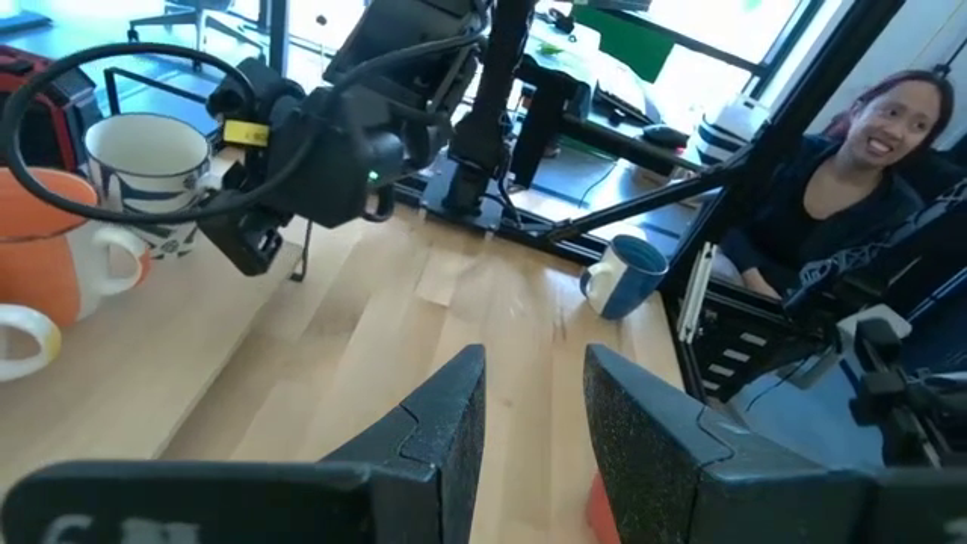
Suppose the orange mug near x=58, y=280 was the goal and the gripper had been traveling to the right as the camera sees it. Has it overshot or stopped short?
A. stopped short
B. overshot
=> B
Scanning the gripper left-to-right across the camera view, does it line up with the handle near x=21, y=318 after or before crossing where it is now?
A. before
B. after
=> A
